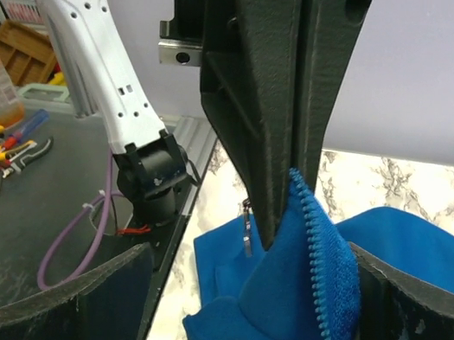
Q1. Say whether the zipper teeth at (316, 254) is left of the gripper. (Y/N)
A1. N

